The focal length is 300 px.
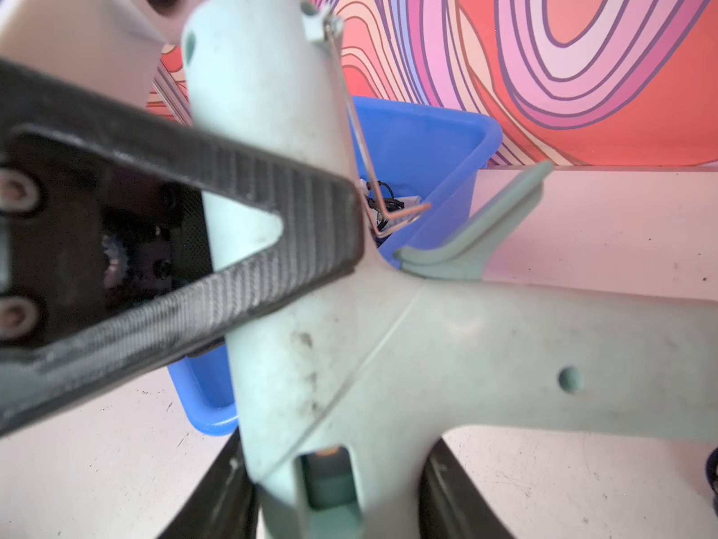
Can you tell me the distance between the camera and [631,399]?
0.073 metres

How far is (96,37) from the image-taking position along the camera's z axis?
9.9cm

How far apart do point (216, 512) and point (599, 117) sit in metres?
0.530

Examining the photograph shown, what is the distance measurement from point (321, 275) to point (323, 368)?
1.9 cm

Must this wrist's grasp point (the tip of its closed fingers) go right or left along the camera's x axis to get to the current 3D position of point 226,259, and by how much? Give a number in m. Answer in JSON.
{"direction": "left", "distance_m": 0.025}

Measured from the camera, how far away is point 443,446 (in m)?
0.082

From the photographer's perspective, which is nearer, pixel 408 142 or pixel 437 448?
pixel 437 448

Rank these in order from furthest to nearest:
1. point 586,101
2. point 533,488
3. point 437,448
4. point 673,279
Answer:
point 586,101
point 673,279
point 533,488
point 437,448

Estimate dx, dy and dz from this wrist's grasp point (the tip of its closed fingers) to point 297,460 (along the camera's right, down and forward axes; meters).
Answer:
(-0.009, -0.010, -0.028)

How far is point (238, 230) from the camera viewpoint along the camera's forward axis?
66 mm

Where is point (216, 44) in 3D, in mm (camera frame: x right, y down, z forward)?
(-33, -48, 67)

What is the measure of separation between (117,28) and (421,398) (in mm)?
153

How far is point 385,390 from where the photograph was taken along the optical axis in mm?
69

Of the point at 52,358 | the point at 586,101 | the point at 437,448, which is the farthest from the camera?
the point at 586,101

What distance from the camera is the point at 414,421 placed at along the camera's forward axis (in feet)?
0.229

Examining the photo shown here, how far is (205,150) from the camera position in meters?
0.060

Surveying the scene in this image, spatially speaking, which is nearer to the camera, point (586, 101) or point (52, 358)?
point (52, 358)

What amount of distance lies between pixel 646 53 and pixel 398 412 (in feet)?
1.571

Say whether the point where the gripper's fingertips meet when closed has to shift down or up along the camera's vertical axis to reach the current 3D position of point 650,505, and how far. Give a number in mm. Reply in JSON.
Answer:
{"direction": "down", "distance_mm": 105}

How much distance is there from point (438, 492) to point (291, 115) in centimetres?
8.7

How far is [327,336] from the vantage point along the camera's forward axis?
0.067 m

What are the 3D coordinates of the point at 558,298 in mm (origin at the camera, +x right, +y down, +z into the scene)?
(48, 7, 77)

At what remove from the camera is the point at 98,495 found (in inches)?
13.93

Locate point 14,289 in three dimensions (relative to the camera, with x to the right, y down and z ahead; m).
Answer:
(-0.070, 0.004, 0.057)

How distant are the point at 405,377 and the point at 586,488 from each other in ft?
0.895

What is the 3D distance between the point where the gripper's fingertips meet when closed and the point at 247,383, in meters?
0.042
